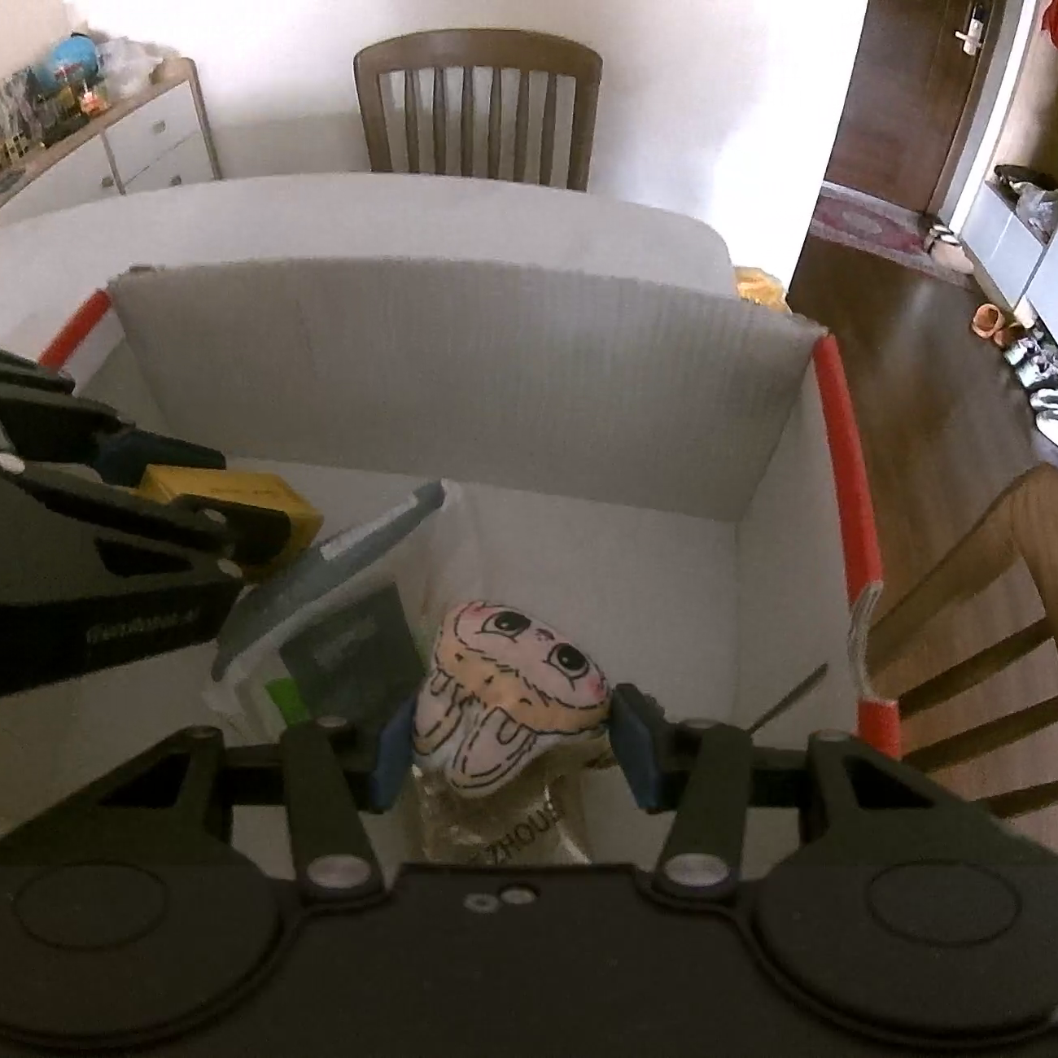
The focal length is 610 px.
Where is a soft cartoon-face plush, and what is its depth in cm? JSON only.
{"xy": [508, 688], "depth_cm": 13.0}
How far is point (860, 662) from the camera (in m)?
0.123
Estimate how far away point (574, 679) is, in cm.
13.6
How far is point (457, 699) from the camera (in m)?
0.130
